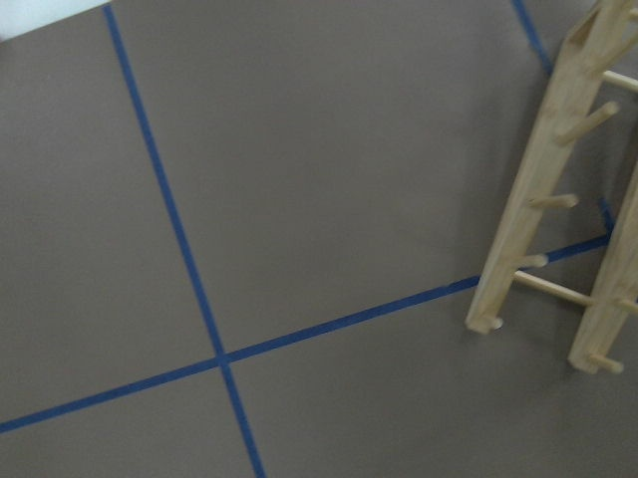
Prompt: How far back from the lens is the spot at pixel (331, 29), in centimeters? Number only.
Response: 47

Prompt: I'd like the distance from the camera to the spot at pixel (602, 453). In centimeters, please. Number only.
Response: 44

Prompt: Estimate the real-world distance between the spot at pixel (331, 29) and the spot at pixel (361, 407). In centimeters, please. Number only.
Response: 36

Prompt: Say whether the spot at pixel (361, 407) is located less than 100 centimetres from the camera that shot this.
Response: Yes.

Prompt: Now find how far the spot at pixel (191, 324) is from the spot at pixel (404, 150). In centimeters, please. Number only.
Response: 26

